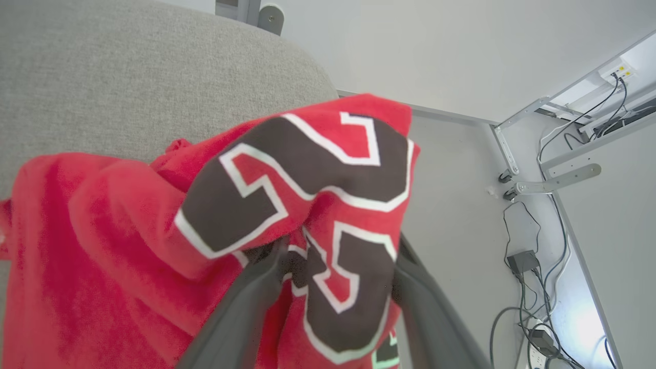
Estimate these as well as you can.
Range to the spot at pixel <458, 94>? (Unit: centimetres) Roughly 75.2 centimetres.
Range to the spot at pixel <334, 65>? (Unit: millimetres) About 564 millimetres.
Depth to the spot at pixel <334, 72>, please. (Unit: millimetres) Approximately 581 millimetres.
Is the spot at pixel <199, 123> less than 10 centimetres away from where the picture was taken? nope
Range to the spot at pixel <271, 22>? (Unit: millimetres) Close to 432 millimetres.
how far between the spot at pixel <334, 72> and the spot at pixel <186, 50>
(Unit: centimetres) It's about 41.6 centimetres.
